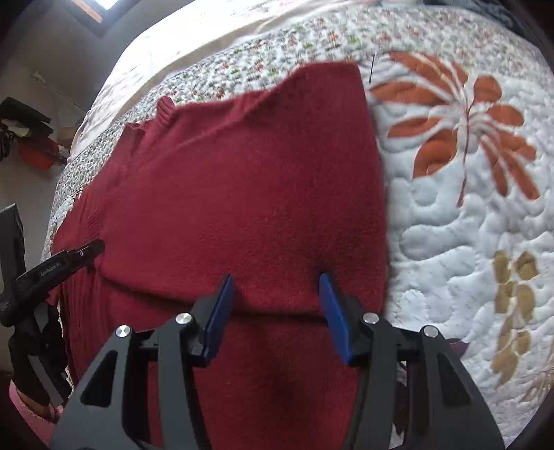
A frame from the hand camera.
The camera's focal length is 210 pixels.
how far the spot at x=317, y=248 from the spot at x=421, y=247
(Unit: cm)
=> 5.9
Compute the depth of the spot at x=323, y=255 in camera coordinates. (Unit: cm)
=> 11.2
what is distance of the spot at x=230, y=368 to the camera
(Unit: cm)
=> 11.4
